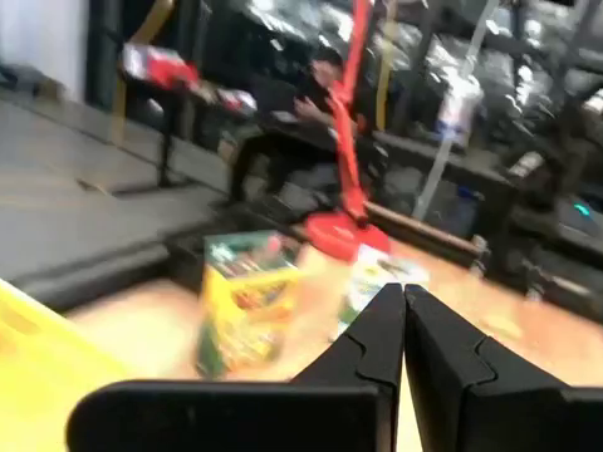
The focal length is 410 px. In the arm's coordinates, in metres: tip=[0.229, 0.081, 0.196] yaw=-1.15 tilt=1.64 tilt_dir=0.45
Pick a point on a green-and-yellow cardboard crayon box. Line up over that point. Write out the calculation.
Green-and-yellow cardboard crayon box: pixel (250, 278)
Going straight down, the gripper lands: below the picture
Offset right in the picture ≈ -0.068 m
Offset up in the picture ≈ 0.190 m
Picture right, in the arm's axes = (cos(yaw), sin(yaw)) = (cos(-1.15), sin(-1.15)) = (0.408, -0.913)
Picture up, in the arm's axes = (-sin(yaw), cos(yaw)) = (0.913, 0.408)
Move = offset right · picture right + offset up · picture up = -0.068 · (0.408, -0.913) + 0.190 · (0.913, 0.408) = (0.146, 0.140) m
New position = tip + move = (0.229, 0.081) + (0.146, 0.140) = (0.375, 0.221) m
Length of the move = √(0.146² + 0.140²) = 0.202 m
Lined up before the move (within 0.02 m)? 0.202 ≥ 0.02, so no
